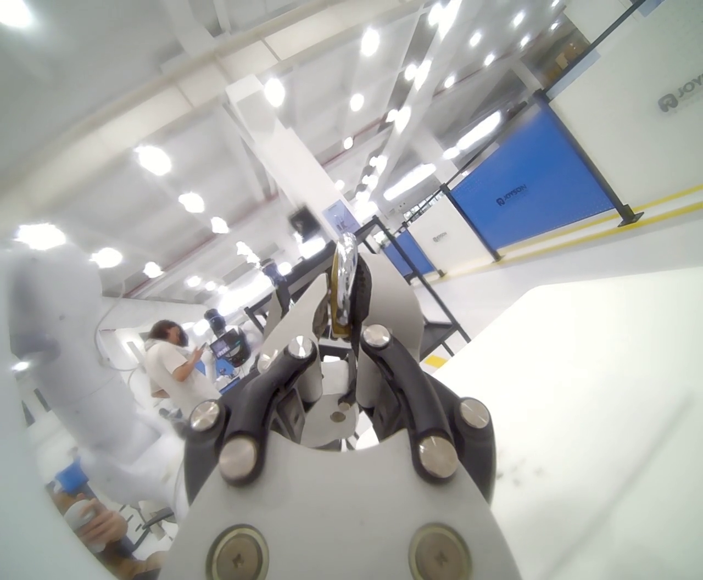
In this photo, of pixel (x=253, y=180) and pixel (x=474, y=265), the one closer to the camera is pixel (x=474, y=265).
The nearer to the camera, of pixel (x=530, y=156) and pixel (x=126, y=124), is pixel (x=530, y=156).
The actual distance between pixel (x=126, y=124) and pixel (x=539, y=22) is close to 821 cm.
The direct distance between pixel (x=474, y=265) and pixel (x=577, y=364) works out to 363 cm.
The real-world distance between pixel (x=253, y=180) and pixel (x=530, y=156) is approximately 496 cm.
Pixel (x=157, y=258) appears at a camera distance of 571 cm.
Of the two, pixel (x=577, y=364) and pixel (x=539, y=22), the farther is pixel (x=539, y=22).
